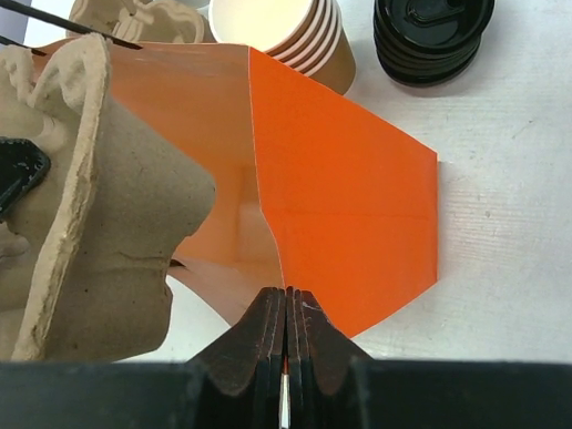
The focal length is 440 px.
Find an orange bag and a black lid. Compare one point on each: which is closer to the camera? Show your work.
Orange bag: at (326, 210), depth: about 18.7 cm
Black lid: at (437, 4), depth: about 34.7 cm
Compare the depths: 18.7 < 34.7
Closer: orange bag
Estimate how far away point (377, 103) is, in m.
0.42
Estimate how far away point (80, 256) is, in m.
0.11
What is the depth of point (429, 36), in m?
0.35
